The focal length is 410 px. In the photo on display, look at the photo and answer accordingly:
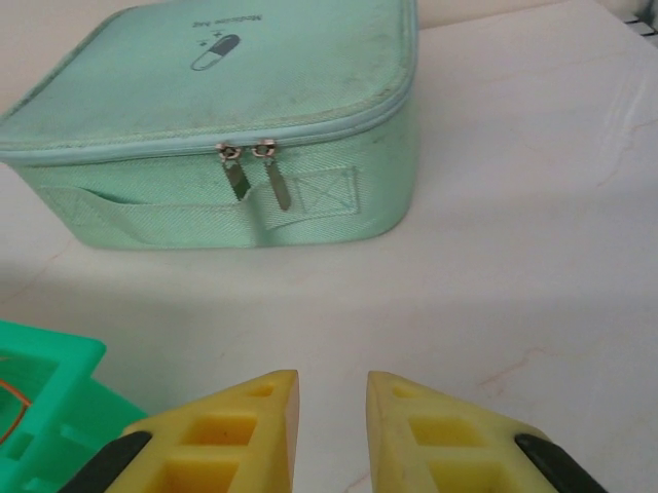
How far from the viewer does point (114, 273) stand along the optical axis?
0.883ft

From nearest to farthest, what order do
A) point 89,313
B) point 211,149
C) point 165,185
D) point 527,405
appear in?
point 527,405 → point 211,149 → point 165,185 → point 89,313

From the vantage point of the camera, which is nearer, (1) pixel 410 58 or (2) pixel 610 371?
(2) pixel 610 371

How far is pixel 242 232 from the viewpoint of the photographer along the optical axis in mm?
222

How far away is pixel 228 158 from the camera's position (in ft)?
0.633

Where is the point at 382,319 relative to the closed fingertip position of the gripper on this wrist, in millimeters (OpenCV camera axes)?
(28, 4, 115)

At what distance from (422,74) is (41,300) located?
1.139 ft

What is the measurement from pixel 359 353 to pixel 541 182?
0.521 ft

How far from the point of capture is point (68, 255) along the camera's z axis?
0.290 metres

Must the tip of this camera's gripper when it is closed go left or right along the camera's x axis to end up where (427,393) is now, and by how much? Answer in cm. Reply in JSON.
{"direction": "right", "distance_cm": 1.8}

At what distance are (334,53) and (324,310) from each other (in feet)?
0.458

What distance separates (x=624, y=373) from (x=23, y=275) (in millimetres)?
364

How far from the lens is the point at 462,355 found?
18.9 centimetres

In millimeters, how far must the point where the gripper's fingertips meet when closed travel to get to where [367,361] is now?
106

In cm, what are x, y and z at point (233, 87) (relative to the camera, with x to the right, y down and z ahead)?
(-5.0, -8.6, 21.7)

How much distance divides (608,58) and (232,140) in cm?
32.0

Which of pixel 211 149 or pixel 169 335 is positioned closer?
pixel 211 149

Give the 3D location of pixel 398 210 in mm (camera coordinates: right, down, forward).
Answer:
(42, -22, 240)

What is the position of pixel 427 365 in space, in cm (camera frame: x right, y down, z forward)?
(4.7, 5.6, 18.9)

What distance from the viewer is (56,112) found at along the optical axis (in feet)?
0.792

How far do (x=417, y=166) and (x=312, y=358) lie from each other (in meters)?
0.154

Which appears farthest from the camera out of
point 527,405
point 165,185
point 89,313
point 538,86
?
point 538,86

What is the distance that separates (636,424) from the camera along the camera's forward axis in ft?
0.518

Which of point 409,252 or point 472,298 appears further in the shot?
point 409,252

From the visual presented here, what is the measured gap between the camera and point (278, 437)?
0.065 m

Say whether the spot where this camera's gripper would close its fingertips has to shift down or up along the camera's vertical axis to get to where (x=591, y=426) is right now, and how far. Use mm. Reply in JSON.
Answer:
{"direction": "down", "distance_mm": 39}

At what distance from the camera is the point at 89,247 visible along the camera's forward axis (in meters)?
0.291
